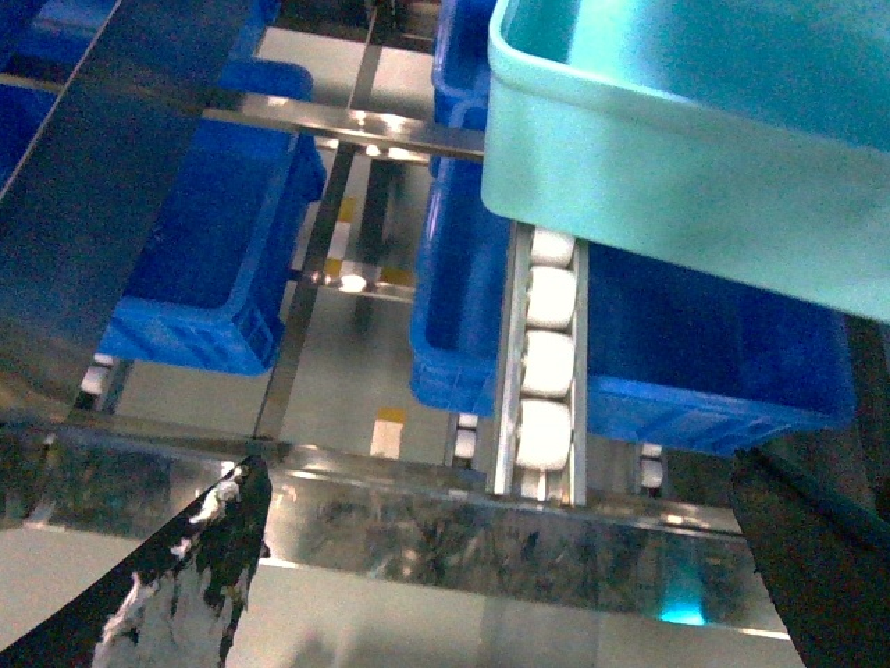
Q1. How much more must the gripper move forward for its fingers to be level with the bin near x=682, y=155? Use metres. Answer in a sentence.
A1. The bin near x=682, y=155 lies ahead of the gripper tips, along the gripper axis, by 0.148 metres.

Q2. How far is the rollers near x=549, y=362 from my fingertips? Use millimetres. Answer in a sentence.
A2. The straight-line distance between the gripper tips and the rollers near x=549, y=362 is 170 millimetres.

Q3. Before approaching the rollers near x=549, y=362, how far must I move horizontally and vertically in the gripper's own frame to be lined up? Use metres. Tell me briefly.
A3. You'd move 0.036 metres to the right and 0.072 metres down.

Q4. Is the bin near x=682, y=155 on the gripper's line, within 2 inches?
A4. no

